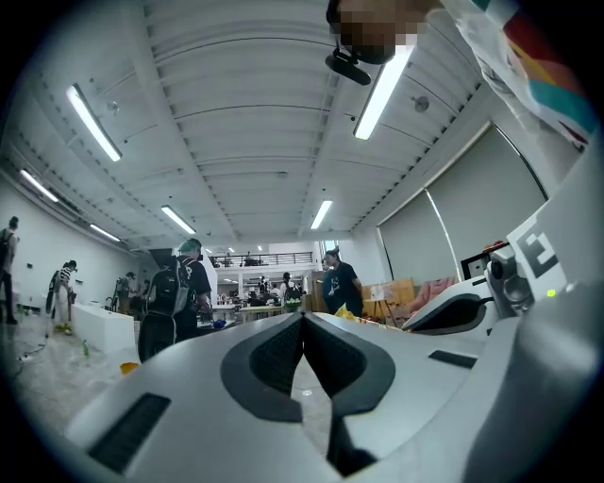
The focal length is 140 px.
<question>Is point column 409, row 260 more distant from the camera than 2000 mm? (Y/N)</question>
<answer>Y</answer>
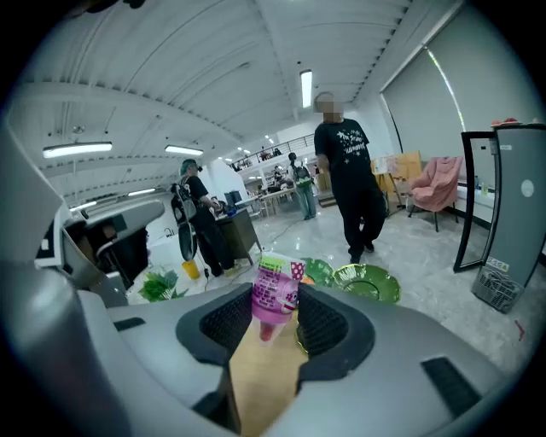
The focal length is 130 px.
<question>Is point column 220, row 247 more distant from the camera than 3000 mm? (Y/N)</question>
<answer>N</answer>
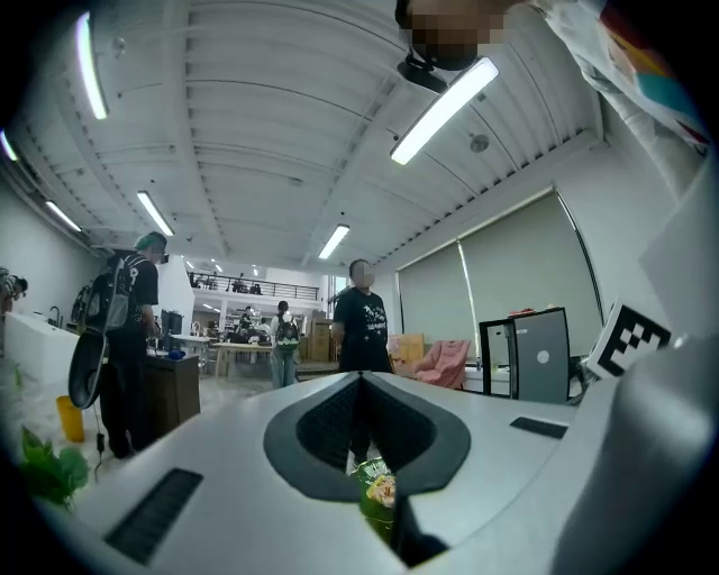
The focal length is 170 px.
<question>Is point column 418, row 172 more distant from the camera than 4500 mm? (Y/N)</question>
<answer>N</answer>
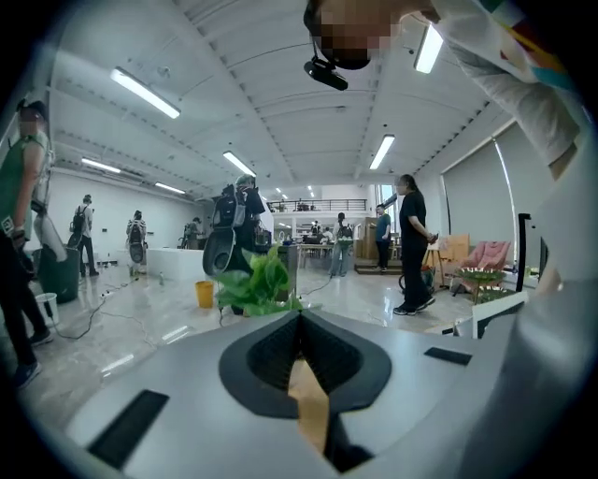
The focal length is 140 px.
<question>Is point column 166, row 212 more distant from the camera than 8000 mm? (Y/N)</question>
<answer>N</answer>
